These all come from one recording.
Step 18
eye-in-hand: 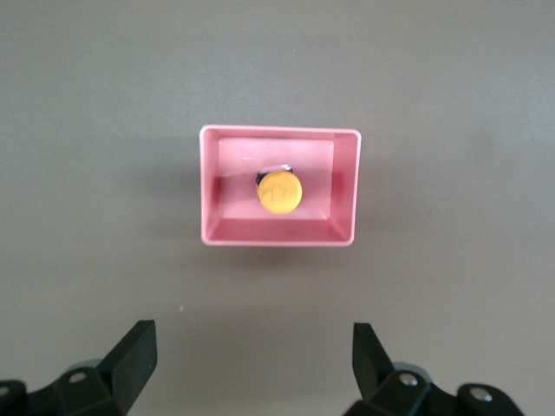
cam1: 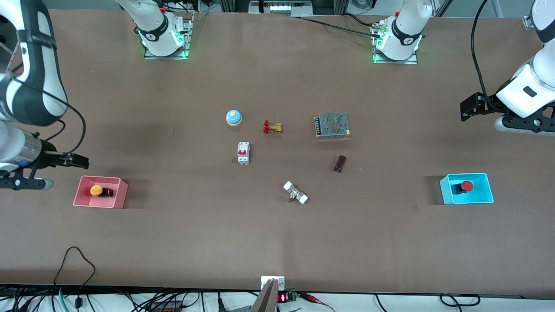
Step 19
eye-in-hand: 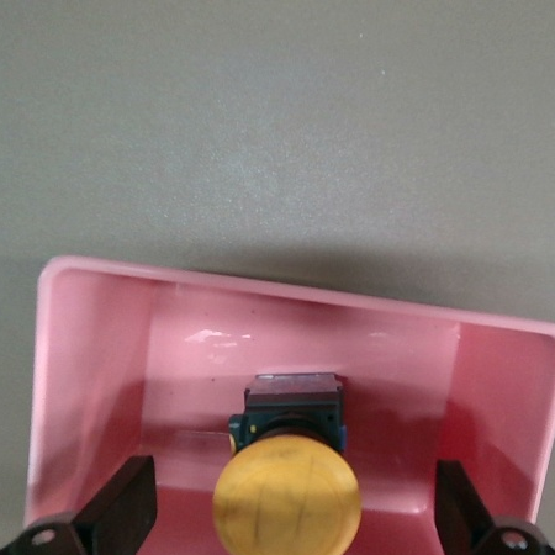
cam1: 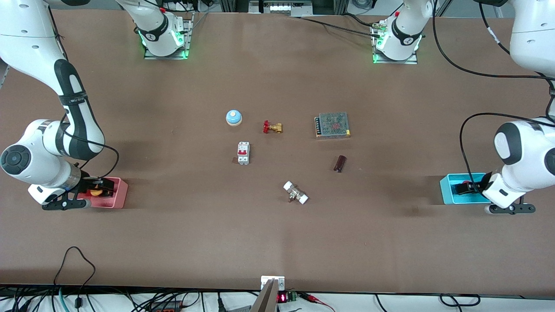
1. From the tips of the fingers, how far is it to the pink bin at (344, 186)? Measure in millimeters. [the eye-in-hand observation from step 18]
209 millimetres.
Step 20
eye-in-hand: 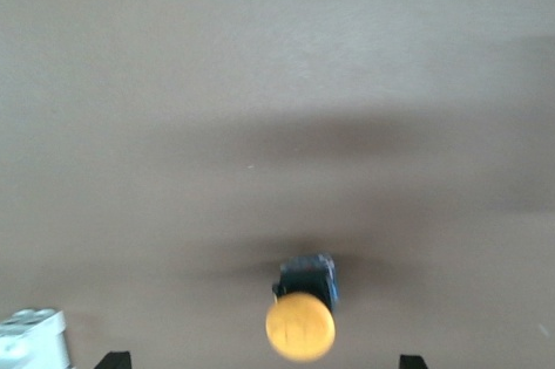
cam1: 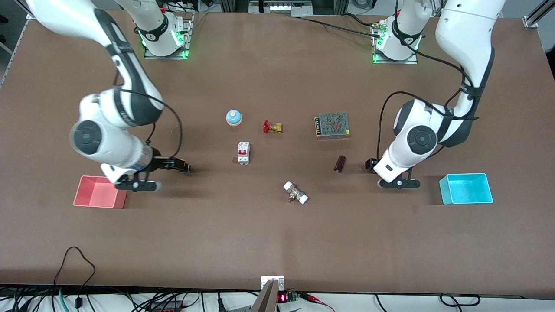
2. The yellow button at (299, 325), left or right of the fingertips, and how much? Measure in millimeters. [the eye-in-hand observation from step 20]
12 millimetres to the right.
